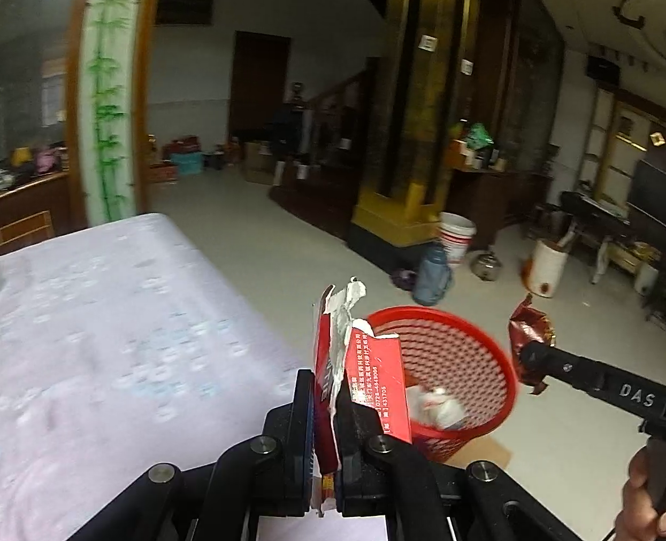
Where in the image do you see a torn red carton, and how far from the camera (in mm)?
(375, 381), 135 mm

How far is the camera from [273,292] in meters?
1.852

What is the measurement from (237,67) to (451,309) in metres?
4.380

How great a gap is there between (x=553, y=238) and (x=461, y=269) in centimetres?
197.9

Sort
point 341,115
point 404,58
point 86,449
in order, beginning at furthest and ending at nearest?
1. point 341,115
2. point 404,58
3. point 86,449

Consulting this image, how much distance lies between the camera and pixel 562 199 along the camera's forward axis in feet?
9.055

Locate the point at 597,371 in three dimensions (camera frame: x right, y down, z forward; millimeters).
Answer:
(156, 55, 139)

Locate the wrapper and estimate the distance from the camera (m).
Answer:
(529,333), 0.199 m

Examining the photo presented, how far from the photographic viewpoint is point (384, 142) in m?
1.963

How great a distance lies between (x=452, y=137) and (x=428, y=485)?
7.398ft

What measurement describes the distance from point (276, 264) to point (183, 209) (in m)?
1.383

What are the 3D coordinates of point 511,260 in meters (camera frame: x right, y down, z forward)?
(1.680, -0.121, 2.776)

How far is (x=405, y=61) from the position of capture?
169.6cm

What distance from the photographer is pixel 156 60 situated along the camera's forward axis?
3.247m

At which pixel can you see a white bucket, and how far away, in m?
(455,238), 2.288 m

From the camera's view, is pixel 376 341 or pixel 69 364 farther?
pixel 69 364

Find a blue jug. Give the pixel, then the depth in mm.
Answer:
(431, 280), 1817 mm

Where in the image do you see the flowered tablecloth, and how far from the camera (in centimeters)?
[56, 366], 28.2 centimeters

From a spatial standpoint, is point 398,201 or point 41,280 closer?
point 41,280

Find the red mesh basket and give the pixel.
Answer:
[484,345]

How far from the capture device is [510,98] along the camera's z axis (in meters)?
2.390

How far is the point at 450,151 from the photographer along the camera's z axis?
2.003 metres

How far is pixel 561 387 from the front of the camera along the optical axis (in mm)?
1388
